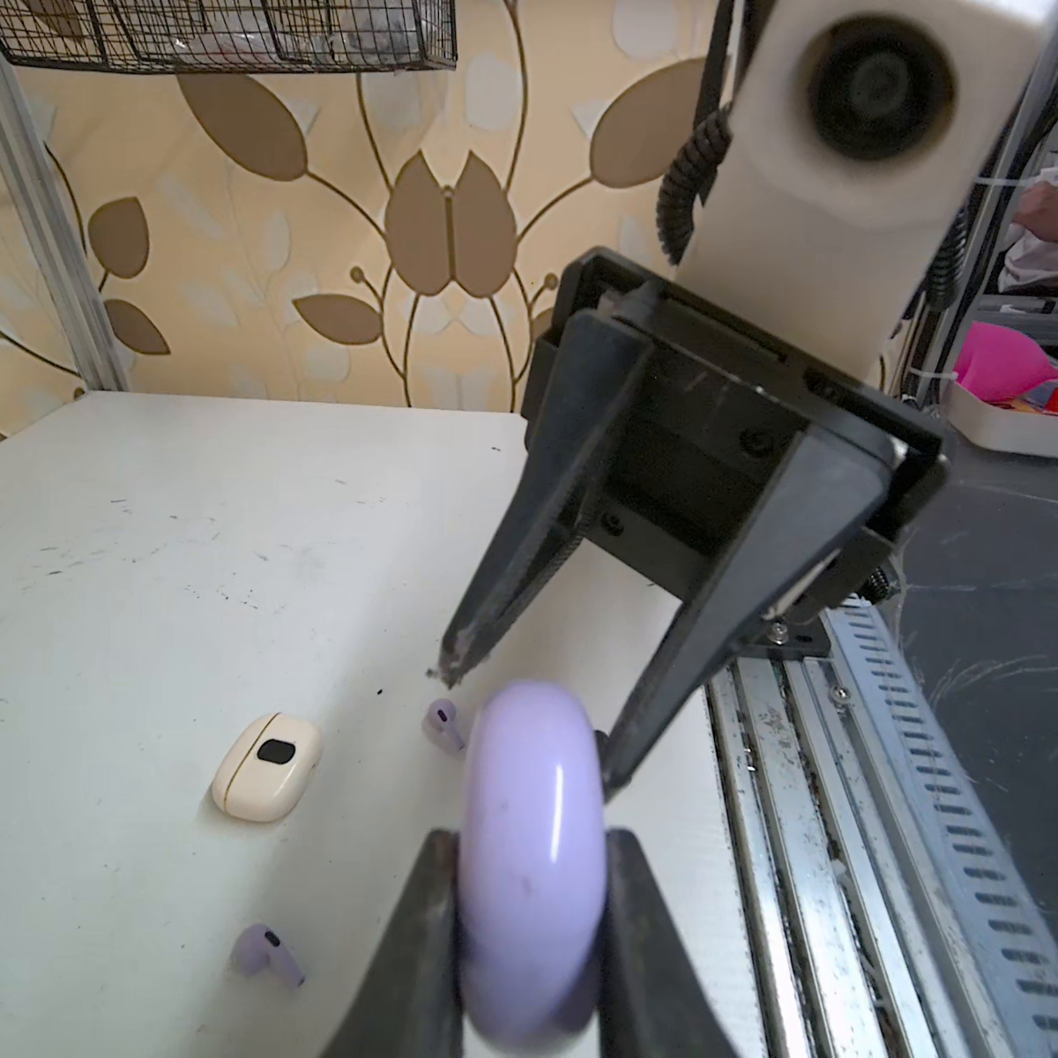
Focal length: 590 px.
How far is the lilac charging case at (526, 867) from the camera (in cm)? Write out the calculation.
Physical size ≈ 2.0 cm
Opposite edges: (458, 867), (607, 867)
Size in the image = 607 − 458 = 149 px
Distance = focal length × physical size ÷ size in the image = 590 × 2.0 ÷ 149 = 7.9 cm
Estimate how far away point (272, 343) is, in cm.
74.2
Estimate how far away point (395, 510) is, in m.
0.52
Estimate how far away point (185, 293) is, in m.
0.72
